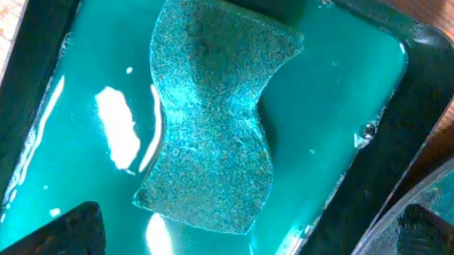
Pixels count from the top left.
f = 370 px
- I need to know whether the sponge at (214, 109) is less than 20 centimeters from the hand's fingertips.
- Yes.
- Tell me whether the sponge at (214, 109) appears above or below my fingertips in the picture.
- Above.
